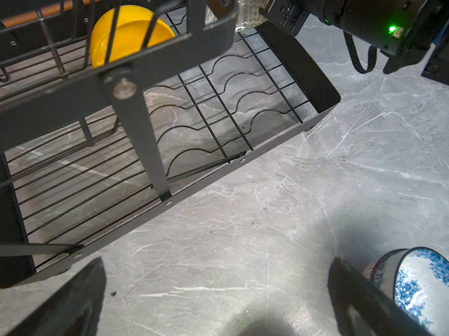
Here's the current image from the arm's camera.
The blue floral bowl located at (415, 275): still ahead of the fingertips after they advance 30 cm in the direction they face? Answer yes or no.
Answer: no
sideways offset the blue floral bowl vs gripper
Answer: 23.0 cm right
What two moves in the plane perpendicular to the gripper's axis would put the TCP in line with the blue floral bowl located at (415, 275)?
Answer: 23.0 cm right, 16.4 cm down
